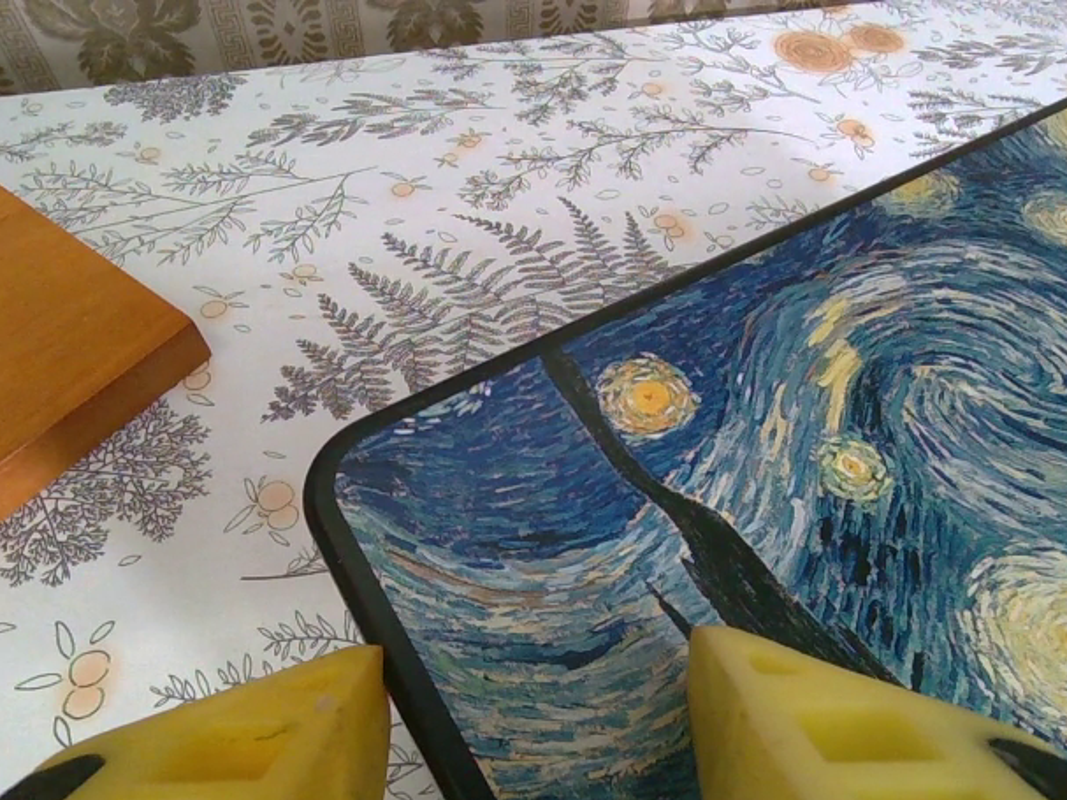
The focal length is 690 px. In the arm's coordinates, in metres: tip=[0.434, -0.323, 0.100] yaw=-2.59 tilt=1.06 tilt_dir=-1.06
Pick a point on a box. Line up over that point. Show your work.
Box: at (55, 334)
Where the gripper would land: (539, 673)
Error right in the image ~ -0.141 m
Error up in the image ~ 0.116 m
Image right, in the arm's axes = (cos(yaw), sin(yaw)) = (cos(-2.59), sin(-2.59)) = (-0.852, -0.524)
Image up, in the arm's axes = (-sin(yaw), cos(yaw)) = (0.524, -0.852)
Move = error right * image right + error up * image up = -0.141 * (-0.852, -0.524) + 0.116 * (0.524, -0.852) = (0.181, -0.025) m
Goal = tip + move = (0.434, -0.323) + (0.181, -0.025) = (0.615, -0.348) m
Distance to move = sqrt(0.181**2 + (-0.025)**2) = 0.183 m
Already lined up (within 0.02 m)? 0.183 >= 0.02, so no
